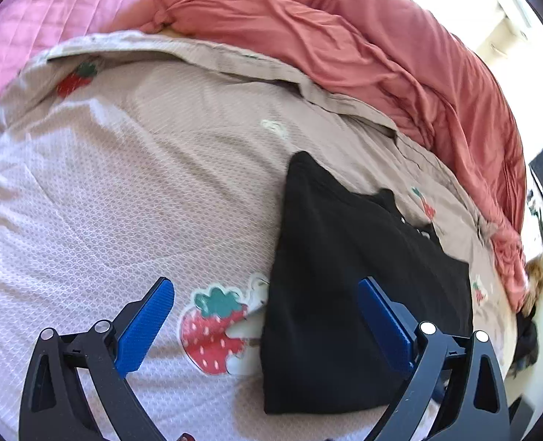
Pixel column 143, row 285 is less than 20 cm from camera, true? Yes or no? Yes
pixel column 263, row 337 further than 8 cm from cam
Yes or no? Yes
Tell me the distance from the viewpoint to pixel column 220, row 112. ~22.7 cm
How much distance separates the camera from pixel column 216, row 138? ~20.9 cm
What's the distance from my viewpoint to pixel column 229, row 112? ~23.2 cm
Which object lies further away from the lens, pixel column 205, row 392 or pixel column 451, row 291? Pixel column 451, row 291
